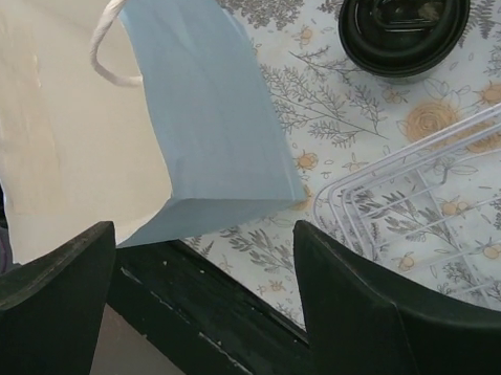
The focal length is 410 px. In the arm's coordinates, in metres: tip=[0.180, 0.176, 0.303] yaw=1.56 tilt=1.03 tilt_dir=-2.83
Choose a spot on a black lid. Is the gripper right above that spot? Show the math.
Black lid: at (406, 10)
Where the gripper would land: (345, 217)
Offset right in the image ≈ 0.064 m
Offset up in the image ≈ 0.150 m
Image right, in the arm's axes = (cos(yaw), sin(yaw)) = (cos(1.56), sin(1.56)) = (0.011, 1.000)
Image up, in the arm's axes = (-sin(yaw), cos(yaw)) = (-1.000, 0.011)
Move = offset right × image right + offset up × image up = 0.064 × (0.011, 1.000) + 0.150 × (-1.000, 0.011) = (-0.149, 0.066) m
New position = tip + move = (0.180, 0.176) + (-0.149, 0.066) = (0.031, 0.242) m
Distance to move = √((-0.149)² + 0.066²) = 0.163 m
Lined up (within 0.02 m)? 0.163 ≥ 0.02, so no
